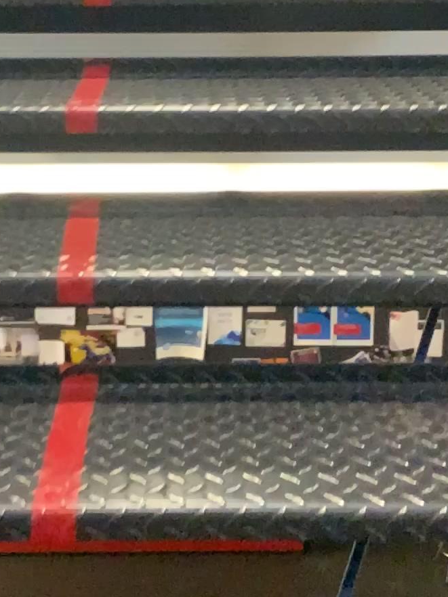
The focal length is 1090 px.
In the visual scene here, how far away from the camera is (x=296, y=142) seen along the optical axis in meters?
1.73

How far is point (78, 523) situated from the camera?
122cm

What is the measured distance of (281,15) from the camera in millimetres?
2011

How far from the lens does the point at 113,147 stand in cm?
177

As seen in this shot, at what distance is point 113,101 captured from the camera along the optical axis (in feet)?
5.56

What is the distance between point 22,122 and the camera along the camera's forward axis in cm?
169

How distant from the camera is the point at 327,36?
198 cm

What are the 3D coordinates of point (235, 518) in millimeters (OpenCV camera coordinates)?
(12, 240, 1225)

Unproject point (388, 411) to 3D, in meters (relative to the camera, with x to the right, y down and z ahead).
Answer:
(0.21, 0.14, 1.43)

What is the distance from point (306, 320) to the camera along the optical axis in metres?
1.46

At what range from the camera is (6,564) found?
125cm

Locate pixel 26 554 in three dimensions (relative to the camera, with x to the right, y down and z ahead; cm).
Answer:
(-22, 29, 125)
